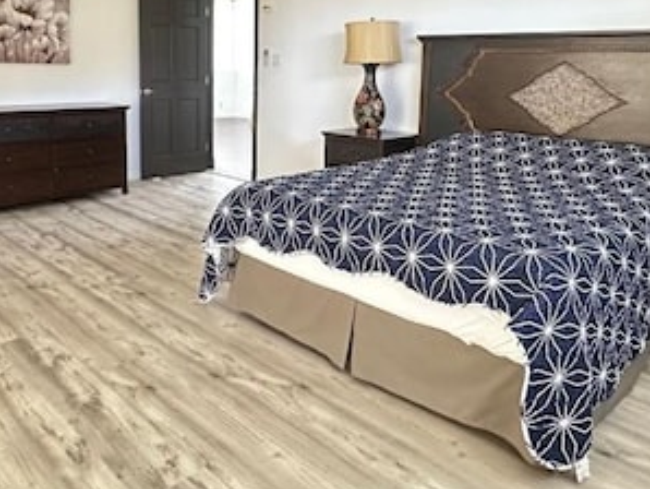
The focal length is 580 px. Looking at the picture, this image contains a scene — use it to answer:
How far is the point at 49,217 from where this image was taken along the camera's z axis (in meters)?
4.20

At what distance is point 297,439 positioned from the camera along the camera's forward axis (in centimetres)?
201

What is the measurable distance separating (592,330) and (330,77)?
10.8 feet

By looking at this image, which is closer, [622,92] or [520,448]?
[520,448]

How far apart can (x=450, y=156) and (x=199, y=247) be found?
5.35ft

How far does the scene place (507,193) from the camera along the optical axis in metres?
2.62

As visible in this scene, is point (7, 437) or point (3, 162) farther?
point (3, 162)

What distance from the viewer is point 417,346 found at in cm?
218

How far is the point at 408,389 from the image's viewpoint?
7.30 feet

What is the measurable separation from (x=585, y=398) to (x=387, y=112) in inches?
112

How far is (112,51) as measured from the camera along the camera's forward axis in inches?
197

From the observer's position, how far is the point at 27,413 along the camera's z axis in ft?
6.62

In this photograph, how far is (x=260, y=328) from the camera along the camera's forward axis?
2.71 m

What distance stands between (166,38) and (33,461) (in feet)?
14.5

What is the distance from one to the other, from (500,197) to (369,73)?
6.41ft

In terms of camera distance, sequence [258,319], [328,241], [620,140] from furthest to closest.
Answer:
[620,140], [258,319], [328,241]

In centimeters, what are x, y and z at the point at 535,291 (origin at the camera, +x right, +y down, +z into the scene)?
(61, 11, 183)

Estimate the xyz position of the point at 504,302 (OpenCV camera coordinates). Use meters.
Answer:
(0.53, 0.15, 1.88)

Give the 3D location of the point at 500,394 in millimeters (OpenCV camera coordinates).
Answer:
(538, 439, 2006)

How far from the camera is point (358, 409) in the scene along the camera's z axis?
86.4 inches

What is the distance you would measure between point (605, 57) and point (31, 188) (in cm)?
400

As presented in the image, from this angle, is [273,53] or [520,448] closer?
[520,448]

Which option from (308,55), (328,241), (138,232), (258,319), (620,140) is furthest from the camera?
(308,55)
